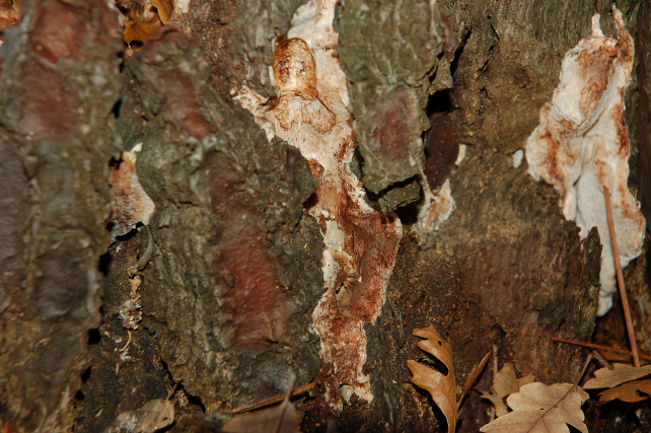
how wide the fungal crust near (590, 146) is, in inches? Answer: Somewhere near 2.0 inches.
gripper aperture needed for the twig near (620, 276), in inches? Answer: 0.1 inches wide.
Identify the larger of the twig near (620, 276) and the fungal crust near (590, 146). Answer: The fungal crust, I'd say.
